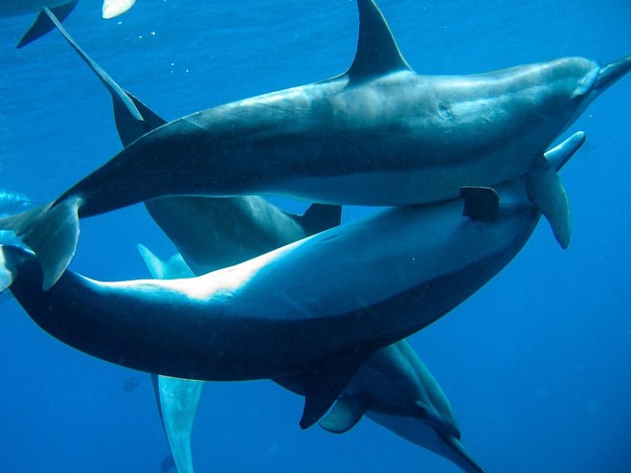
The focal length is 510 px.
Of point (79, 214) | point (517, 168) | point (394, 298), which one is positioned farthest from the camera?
point (517, 168)

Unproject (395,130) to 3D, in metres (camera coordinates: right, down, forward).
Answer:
(0.50, -0.66, 3.21)

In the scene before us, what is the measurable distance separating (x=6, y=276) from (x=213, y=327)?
106 centimetres

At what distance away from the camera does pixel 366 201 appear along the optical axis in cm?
343

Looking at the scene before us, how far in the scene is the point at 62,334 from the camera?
2616mm

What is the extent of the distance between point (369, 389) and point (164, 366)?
1973mm

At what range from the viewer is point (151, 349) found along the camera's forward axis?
8.98ft

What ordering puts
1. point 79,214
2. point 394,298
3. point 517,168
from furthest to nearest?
point 517,168 → point 394,298 → point 79,214

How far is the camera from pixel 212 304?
289cm

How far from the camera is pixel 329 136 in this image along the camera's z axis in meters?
3.09

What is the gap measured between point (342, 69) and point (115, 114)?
32.4 m

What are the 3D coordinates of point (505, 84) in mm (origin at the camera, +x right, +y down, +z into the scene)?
(1343, -1077, 3694)

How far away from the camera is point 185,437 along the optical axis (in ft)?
18.4

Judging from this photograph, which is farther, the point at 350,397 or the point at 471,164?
the point at 350,397

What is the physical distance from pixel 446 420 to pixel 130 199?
3223 mm

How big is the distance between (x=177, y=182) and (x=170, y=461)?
17701 millimetres

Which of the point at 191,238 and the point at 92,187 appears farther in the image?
the point at 191,238

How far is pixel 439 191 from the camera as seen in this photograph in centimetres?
342

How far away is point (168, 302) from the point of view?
2814mm

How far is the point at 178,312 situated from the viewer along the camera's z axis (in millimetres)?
2805

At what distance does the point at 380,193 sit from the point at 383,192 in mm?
19

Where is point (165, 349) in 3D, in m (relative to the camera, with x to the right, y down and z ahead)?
(-0.82, 0.61, 2.75)
